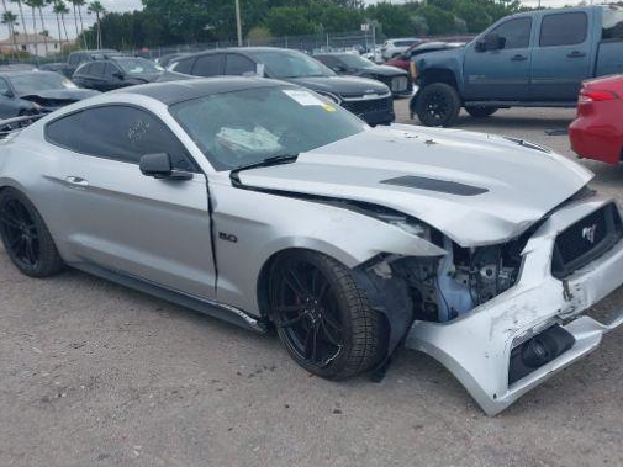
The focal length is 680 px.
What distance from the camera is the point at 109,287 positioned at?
526cm

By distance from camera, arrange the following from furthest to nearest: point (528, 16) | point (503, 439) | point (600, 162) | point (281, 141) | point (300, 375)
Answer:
point (528, 16) → point (600, 162) → point (281, 141) → point (300, 375) → point (503, 439)

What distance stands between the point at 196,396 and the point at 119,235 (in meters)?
1.43

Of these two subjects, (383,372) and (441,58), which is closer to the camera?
(383,372)

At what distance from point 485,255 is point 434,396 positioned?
75 centimetres

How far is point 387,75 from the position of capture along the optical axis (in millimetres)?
15909

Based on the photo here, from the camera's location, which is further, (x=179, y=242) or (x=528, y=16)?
(x=528, y=16)

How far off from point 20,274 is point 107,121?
1751 mm

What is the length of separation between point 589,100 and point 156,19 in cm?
7360

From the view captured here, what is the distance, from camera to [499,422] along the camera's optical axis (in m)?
3.15

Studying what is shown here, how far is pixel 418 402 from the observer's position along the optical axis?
3.36 meters

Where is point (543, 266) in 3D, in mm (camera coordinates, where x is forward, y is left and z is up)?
(3221, -1097, -158)

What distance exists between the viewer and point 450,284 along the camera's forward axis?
11.1ft

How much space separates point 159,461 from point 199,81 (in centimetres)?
284

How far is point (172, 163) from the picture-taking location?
4.12 metres

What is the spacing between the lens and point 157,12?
77.2m

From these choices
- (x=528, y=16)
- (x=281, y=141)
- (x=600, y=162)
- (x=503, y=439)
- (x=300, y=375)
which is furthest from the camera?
(x=528, y=16)

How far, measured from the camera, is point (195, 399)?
3.53 meters

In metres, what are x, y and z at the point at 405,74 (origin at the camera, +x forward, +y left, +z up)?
(16.08, -2.21, 3.75)

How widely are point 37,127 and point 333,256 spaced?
3.24 m

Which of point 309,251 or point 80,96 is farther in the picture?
point 80,96

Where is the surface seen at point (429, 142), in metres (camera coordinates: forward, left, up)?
(4.35, -0.76, 0.58)

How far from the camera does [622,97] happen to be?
22.3ft
